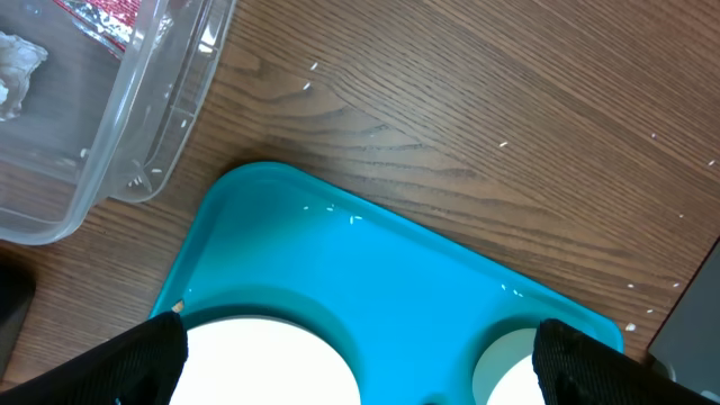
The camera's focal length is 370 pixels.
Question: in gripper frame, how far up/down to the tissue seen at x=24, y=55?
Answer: Up by 5.6 centimetres.

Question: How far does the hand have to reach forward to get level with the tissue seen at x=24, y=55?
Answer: ~16.4 centimetres.

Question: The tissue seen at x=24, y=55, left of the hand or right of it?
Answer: Left.

